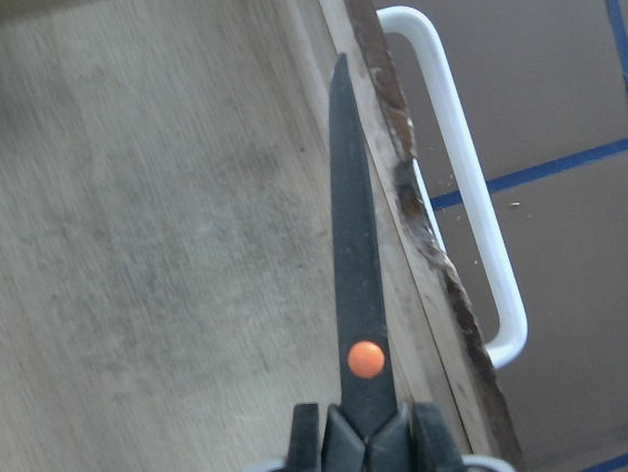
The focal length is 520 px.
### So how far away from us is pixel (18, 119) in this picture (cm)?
Maybe 23.2cm.

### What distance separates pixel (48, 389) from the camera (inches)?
Pixel (48, 389) sits about 9.3in away.

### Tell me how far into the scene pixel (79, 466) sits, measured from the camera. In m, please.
Estimated at 0.240m.

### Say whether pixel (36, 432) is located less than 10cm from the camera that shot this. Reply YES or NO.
NO

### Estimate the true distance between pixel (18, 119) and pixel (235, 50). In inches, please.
4.0in

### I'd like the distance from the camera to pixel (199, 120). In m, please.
Roughly 0.245m.

